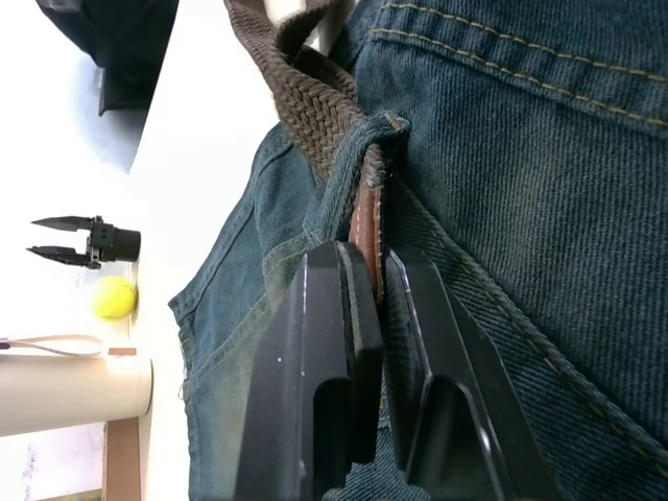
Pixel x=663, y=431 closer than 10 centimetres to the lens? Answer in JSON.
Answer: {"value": true}
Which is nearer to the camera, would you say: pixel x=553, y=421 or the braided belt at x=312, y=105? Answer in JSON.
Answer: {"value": "pixel x=553, y=421"}
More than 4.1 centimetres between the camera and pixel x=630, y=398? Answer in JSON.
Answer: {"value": true}
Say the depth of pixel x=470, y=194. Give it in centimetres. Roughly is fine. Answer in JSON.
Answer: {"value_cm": 10}
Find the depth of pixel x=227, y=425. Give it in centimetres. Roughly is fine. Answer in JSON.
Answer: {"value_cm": 26}
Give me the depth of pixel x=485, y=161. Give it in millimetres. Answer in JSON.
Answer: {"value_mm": 101}
